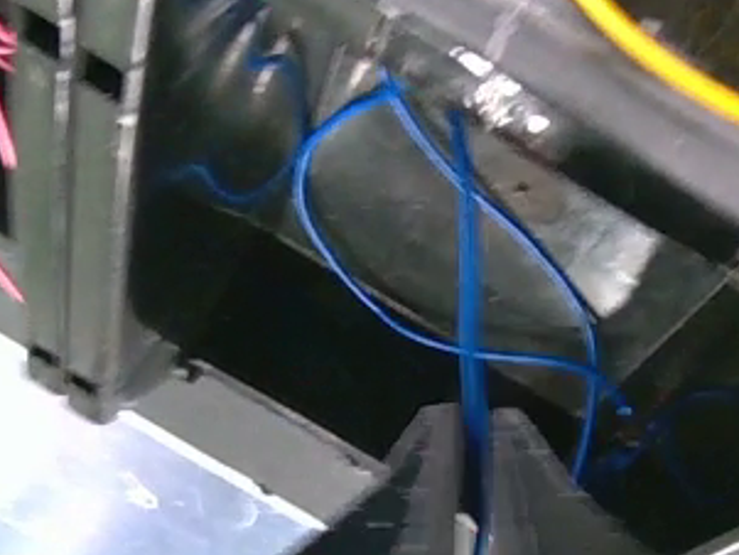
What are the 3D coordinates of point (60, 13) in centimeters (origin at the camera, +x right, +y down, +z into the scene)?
(-3.7, -3.2, 12.3)

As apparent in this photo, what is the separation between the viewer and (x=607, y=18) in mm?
94

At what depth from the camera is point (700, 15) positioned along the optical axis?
0.10 meters

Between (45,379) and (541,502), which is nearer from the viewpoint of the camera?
(541,502)

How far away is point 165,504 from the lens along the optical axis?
426mm

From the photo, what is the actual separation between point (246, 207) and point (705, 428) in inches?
4.44

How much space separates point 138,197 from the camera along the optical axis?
152 millimetres

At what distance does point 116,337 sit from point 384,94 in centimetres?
7.1

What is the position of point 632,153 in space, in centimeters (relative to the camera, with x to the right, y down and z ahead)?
(2.7, -1.3, 9.7)

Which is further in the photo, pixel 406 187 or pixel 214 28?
pixel 406 187

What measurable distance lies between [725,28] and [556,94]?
0.071 ft

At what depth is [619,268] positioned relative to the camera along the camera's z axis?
0.22 metres

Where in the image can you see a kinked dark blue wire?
(467,273)

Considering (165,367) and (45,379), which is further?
(165,367)

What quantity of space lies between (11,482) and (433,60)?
0.45 m

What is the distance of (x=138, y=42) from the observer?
12.2cm

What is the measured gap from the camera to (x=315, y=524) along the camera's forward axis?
1.236ft

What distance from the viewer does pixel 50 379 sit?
208 mm
